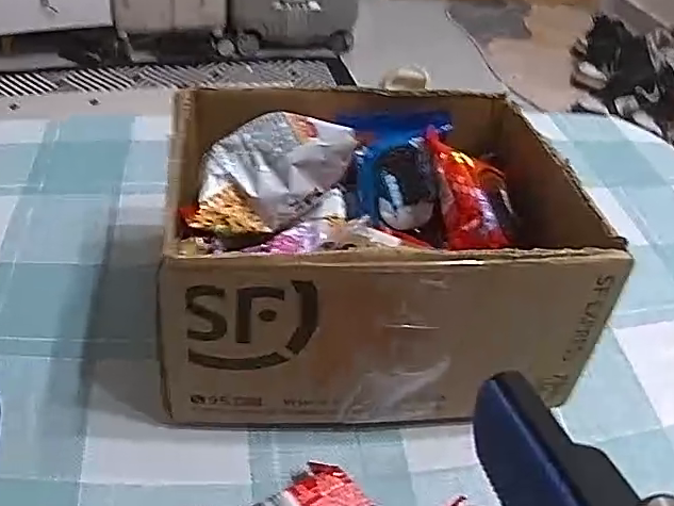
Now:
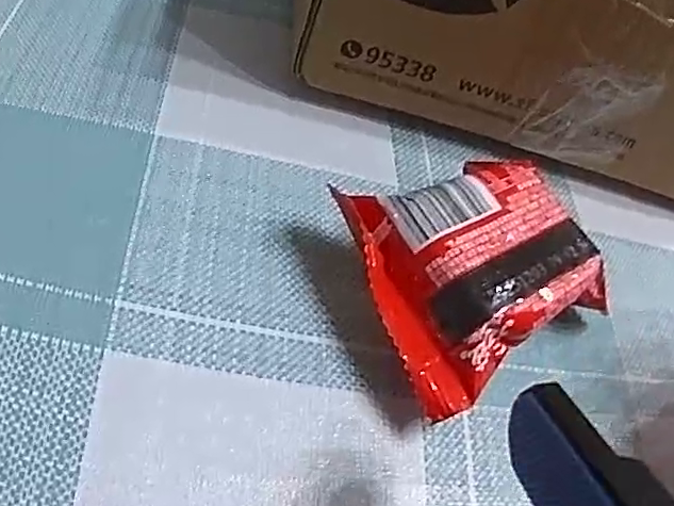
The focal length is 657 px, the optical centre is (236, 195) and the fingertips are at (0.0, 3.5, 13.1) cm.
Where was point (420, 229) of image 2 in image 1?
out of view
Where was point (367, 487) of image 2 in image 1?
out of view
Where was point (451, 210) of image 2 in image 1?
out of view
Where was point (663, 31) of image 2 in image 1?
[430, 332]
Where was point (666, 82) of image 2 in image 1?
[449, 359]
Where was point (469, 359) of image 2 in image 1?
out of view
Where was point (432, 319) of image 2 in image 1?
out of view
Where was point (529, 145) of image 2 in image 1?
[357, 420]
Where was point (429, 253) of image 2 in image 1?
out of view
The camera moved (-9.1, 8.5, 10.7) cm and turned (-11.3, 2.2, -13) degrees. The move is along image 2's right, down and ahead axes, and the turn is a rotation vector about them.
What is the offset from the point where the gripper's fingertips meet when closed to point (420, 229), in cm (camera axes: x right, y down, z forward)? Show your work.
In image 1: out of view, so can't triangulate
Depth: about 18.4 cm
Right of the camera: about 5.3 cm
Down from the camera: about 1.0 cm
From the fingertips = (right, down, depth) - fingertips = (5.3, 1.0, 18.4) - (0.0, 3.5, 13.1) = (5.3, -2.5, 5.3) cm
Would the fingertips close on that exact spot? no
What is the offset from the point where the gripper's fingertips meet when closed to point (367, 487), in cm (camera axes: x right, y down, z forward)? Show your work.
In image 1: out of view, so can't triangulate
Depth: about 15.7 cm
Right of the camera: about 3.4 cm
Down from the camera: about 7.6 cm
From the fingertips = (right, down, depth) - fingertips = (3.4, 7.6, 15.7) - (0.0, 3.5, 13.1) = (3.4, 4.1, 2.6) cm
Would the fingertips close on that exact spot? no
